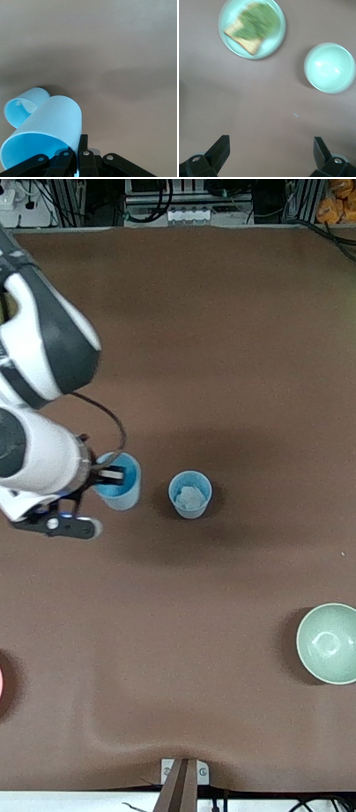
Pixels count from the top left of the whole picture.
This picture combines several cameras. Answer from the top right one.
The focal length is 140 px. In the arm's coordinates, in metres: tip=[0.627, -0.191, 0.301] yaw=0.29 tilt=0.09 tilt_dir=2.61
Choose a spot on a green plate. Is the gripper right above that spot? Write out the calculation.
Green plate: at (272, 42)
Where the gripper would land: (283, 106)
Gap right in the image ≈ -0.030 m
Gap up in the image ≈ 0.206 m
Image right, in the arm's axes = (cos(yaw), sin(yaw)) = (cos(0.29), sin(0.29)) = (0.958, 0.286)
Image up, in the arm's axes = (-sin(yaw), cos(yaw)) = (-0.286, 0.958)
Move = gap right · image right + gap up · image up = -0.030 · (0.958, 0.286) + 0.206 · (-0.286, 0.958) = (-0.088, 0.189) m
Goal = tip + move = (0.627, -0.191) + (-0.088, 0.189) = (0.539, -0.002) m
Distance to move = √((-0.088)² + 0.189²) = 0.208 m
Lined up (within 0.02 m)? 0.208 ≥ 0.02, so no
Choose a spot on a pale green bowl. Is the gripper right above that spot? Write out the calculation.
Pale green bowl: at (330, 67)
Where the gripper would land: (283, 106)
Gap right in the image ≈ 0.150 m
Gap up in the image ≈ 0.121 m
Image right, in the arm's axes = (cos(yaw), sin(yaw)) = (cos(0.29), sin(0.29)) = (0.958, 0.286)
Image up, in the arm's axes = (-sin(yaw), cos(yaw)) = (-0.286, 0.958)
Move = gap right · image right + gap up · image up = 0.150 · (0.958, 0.286) + 0.121 · (-0.286, 0.958) = (0.109, 0.159) m
Goal = tip + move = (0.627, -0.191) + (0.109, 0.159) = (0.736, -0.032) m
Distance to move = √(0.109² + 0.159²) = 0.193 m
Lined up (within 0.02 m)? 0.193 ≥ 0.02, so no
